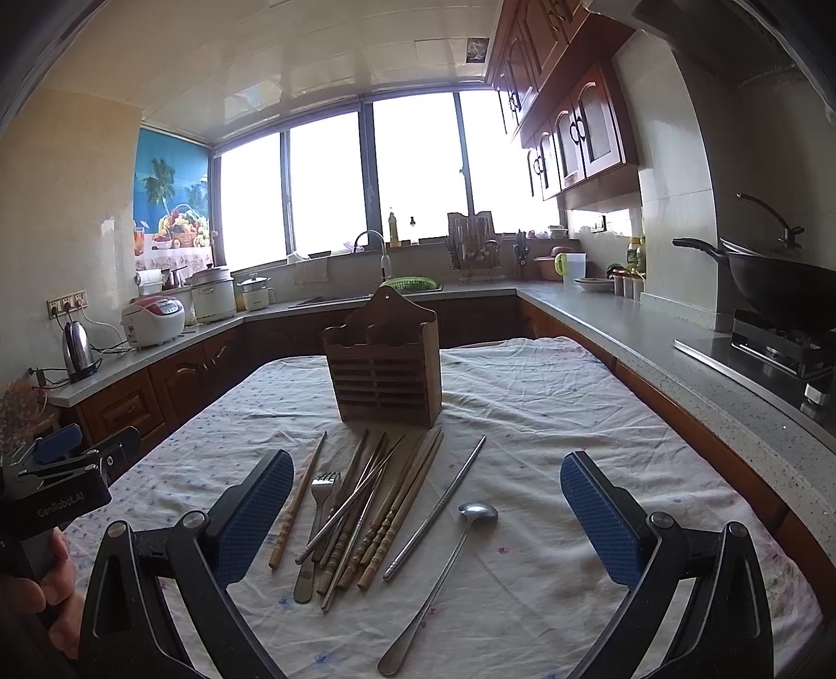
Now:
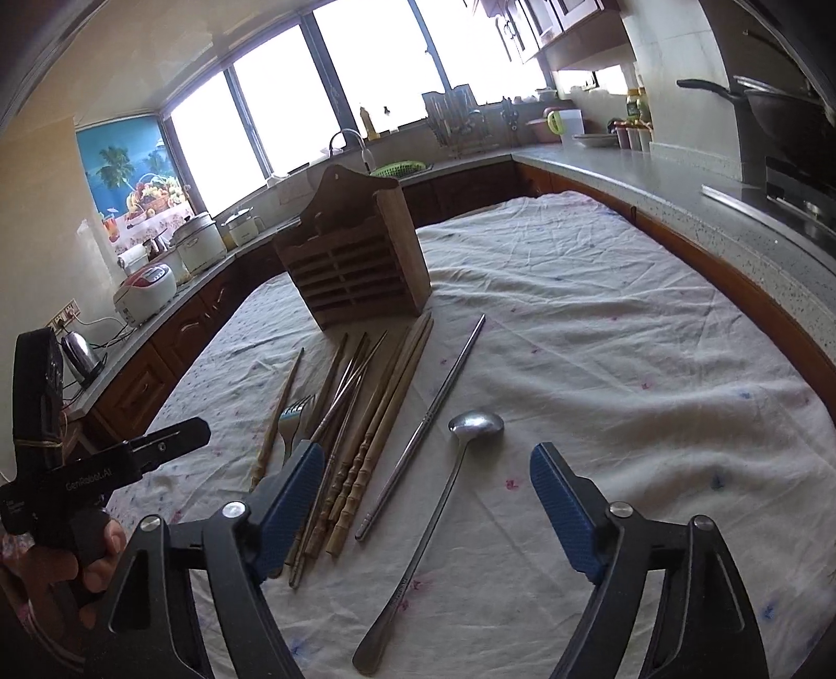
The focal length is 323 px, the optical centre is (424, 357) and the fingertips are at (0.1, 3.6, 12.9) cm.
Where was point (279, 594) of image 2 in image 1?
[307, 615]
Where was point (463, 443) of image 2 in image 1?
[470, 521]
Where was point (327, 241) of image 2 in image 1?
[372, 351]
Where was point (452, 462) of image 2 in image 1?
[460, 534]
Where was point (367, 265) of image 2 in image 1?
[399, 379]
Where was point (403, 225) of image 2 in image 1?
[434, 354]
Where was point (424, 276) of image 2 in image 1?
[438, 396]
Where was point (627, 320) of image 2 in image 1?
[593, 450]
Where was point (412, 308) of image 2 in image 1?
[427, 421]
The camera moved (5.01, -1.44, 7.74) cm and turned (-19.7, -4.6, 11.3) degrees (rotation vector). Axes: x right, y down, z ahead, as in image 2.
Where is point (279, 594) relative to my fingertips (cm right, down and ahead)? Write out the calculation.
Match in image 1: (307, 615)
Lens distortion: too large to triangulate
Depth ≈ 13.6 cm
Right of the camera ≈ -8.5 cm
Down from the camera ≈ 13.9 cm
Offset = (right, down, depth) - fingertips = (-8.5, 13.9, 13.6) - (0.1, 3.6, 12.9) = (-8.6, 10.3, 0.7) cm
If I closed now, would that point be between the fingertips? no
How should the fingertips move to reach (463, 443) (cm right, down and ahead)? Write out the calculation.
Match in image 1: (470, 521)
Lens distortion: too large to triangulate
Depth ≈ 18.1 cm
Right of the camera ≈ 2.3 cm
Down from the camera ≈ 5.0 cm
Offset = (right, down, depth) - fingertips = (2.3, 5.0, 18.1) - (0.1, 3.6, 12.9) = (2.2, 1.4, 5.2) cm
If I closed now, would that point be between the fingertips? no
